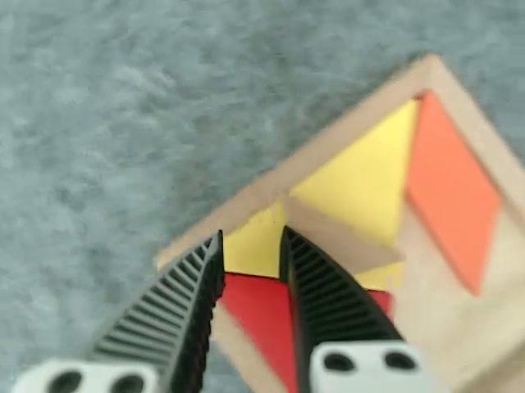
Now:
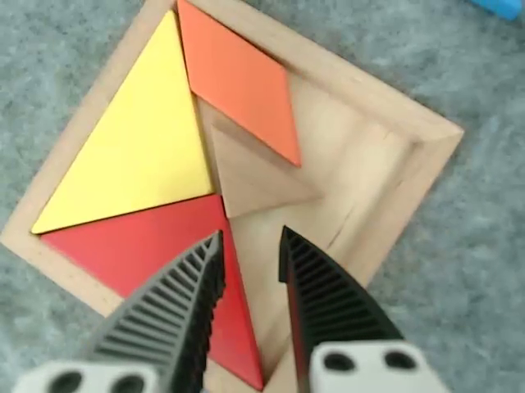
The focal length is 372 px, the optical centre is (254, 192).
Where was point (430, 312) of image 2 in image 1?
out of view
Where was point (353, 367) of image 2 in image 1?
on the gripper
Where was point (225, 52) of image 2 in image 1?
[450, 162]
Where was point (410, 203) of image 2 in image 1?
out of view
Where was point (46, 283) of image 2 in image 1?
hidden
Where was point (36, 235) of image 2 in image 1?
hidden
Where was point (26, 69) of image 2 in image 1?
[232, 90]
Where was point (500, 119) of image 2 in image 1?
out of view
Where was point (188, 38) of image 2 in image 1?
[419, 135]
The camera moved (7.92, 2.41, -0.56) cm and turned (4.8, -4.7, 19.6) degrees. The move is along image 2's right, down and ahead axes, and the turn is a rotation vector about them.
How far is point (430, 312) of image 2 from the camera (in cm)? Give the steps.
In image 1: out of view, so can't triangulate
Depth: about 12.3 cm
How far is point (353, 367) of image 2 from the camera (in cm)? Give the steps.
In image 1: it moves with the camera, so can't triangulate
Depth: about 7.1 cm
